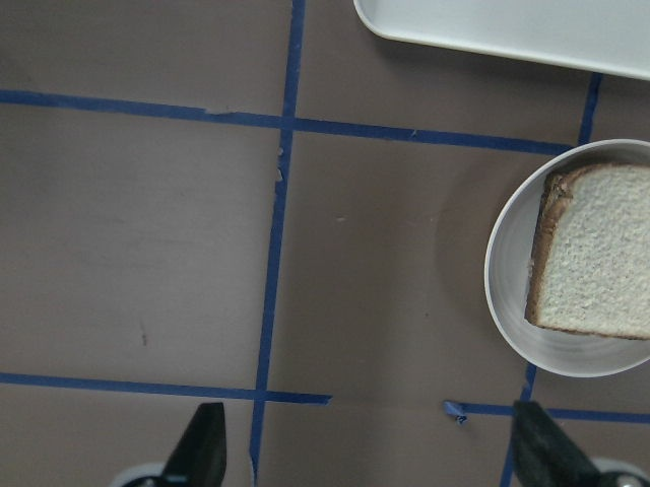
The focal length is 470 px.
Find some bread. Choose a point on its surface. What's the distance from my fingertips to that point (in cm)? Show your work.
Where the fingertips would meet: at (364, 414), depth ≈ 16.0 cm
Bread: at (590, 271), depth ≈ 37.4 cm
Ahead = object depth - fingertip depth = 37.4 - 16.0 = 21.4 cm
Right of the fingertips ≈ 19.6 cm
Down from the fingertips ≈ -3.7 cm
Distance = √(ahead² + right² + down²) = √(21.4² + 19.6² + (-3.7)²) = 29.3 cm
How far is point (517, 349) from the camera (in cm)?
39.8
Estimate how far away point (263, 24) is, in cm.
34.8
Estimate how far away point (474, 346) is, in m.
0.422
